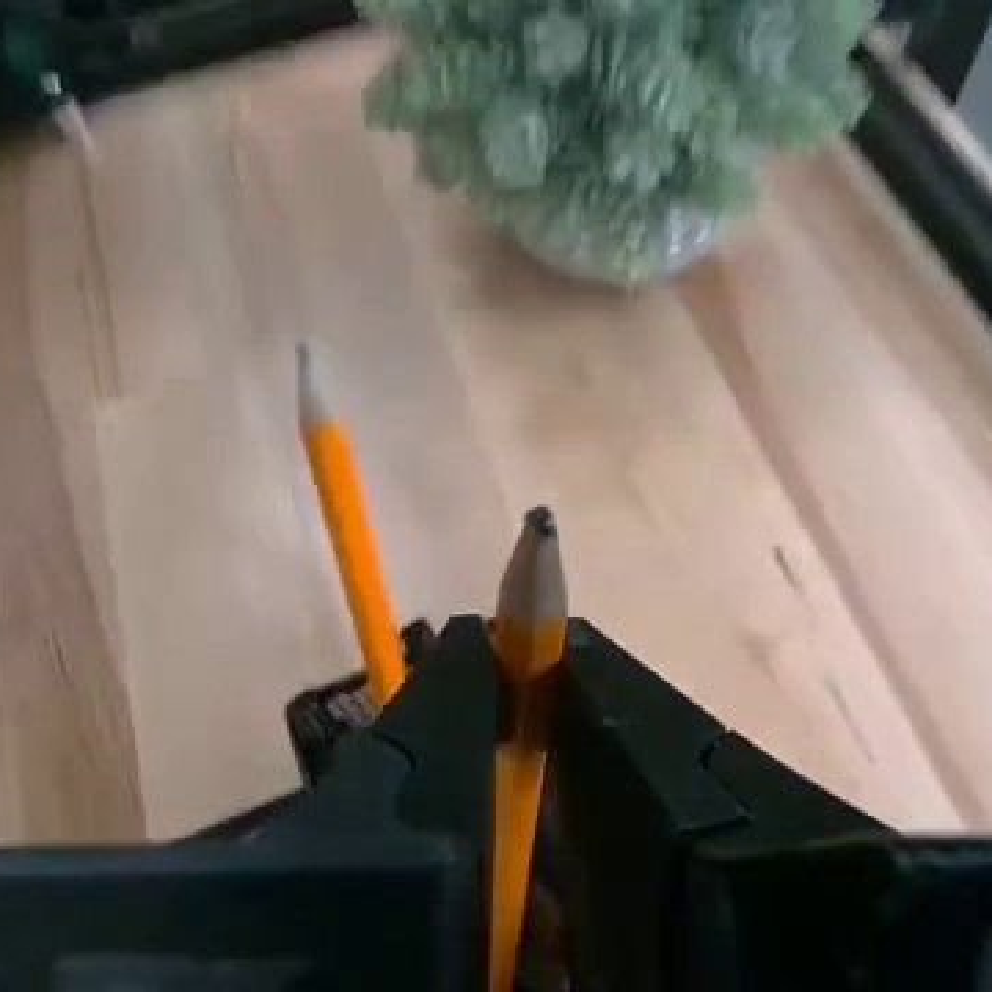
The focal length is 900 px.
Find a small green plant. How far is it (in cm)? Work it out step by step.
Pixel: (596, 111)
Opposite edges: (414, 140), (825, 140)
Size in pixels = 825 - 414 = 411 px
True size ≈ 12.5 cm
Depth = focal length × true size / size in pixels = 900 × 12.5 / 411 = 27.4 cm
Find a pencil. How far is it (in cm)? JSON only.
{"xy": [376, 632], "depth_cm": 16.9}
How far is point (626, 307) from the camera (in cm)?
33.3
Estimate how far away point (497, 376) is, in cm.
32.4
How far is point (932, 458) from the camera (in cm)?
29.4
